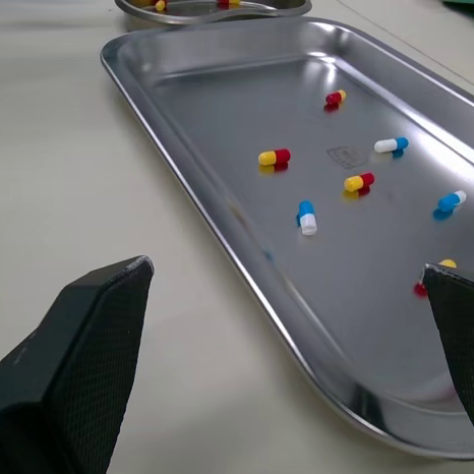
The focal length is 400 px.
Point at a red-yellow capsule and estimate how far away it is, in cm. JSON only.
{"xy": [269, 158], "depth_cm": 22.5}
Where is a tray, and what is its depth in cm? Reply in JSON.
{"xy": [259, 63], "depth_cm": 32.3}
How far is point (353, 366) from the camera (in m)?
0.146
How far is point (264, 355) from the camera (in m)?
0.155
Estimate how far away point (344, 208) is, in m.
0.212
